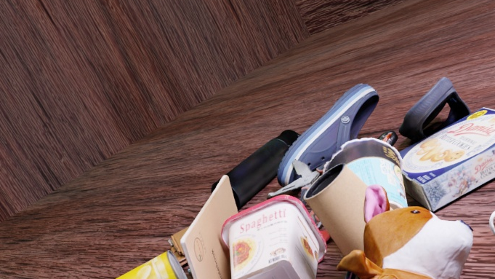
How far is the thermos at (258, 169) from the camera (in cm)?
134.5
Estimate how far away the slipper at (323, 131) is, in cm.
122.3
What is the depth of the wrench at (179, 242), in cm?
100.7
